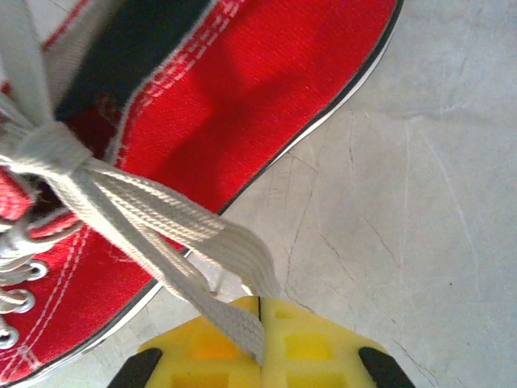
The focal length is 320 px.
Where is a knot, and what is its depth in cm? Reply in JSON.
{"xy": [49, 153], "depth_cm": 5.9}
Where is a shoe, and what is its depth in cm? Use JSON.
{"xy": [137, 96], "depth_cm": 8.3}
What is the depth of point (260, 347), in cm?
6.4
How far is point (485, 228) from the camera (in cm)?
11.3
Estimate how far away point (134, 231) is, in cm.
6.7
